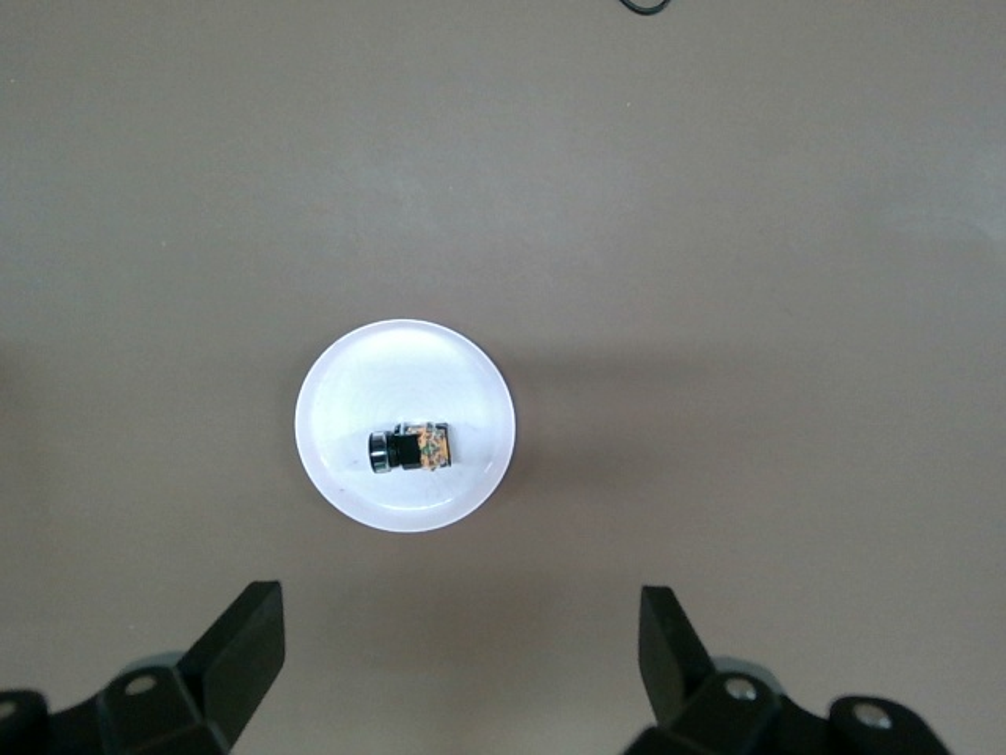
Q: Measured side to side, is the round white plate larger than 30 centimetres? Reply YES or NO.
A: NO.
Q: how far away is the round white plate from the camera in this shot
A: 51.9 centimetres.
